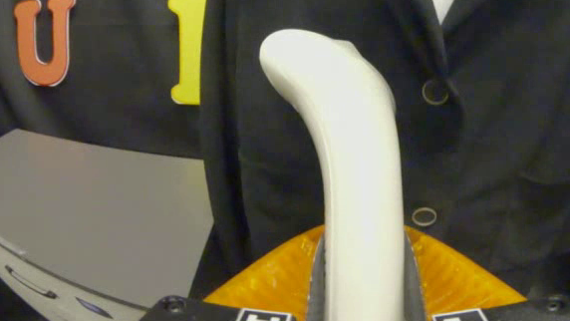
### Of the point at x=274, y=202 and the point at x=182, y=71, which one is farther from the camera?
The point at x=182, y=71 is more distant.

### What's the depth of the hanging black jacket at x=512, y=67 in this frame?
I'd estimate 19.9 cm.

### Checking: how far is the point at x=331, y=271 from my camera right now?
The depth is 11.0 cm.

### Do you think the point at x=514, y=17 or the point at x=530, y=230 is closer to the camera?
That's the point at x=514, y=17.

